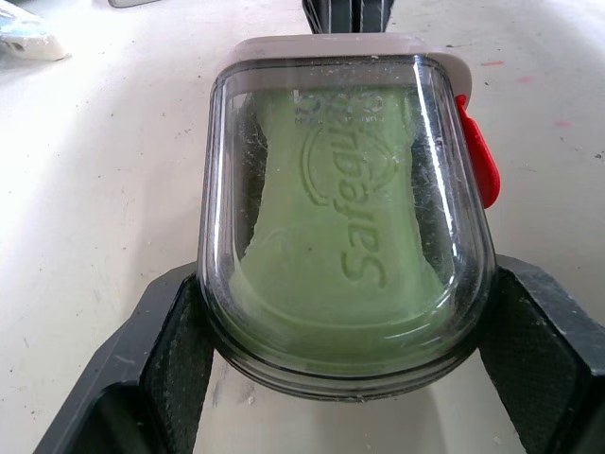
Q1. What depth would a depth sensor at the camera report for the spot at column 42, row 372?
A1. 12.1 cm.

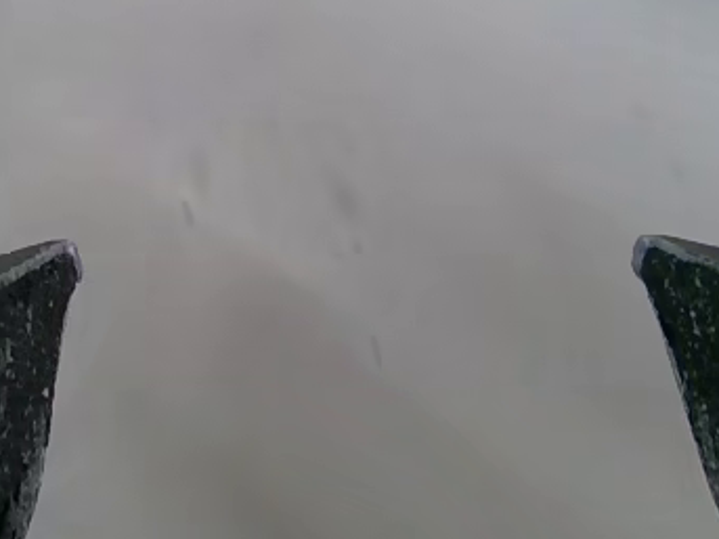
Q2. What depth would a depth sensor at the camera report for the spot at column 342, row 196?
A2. 15.1 cm.

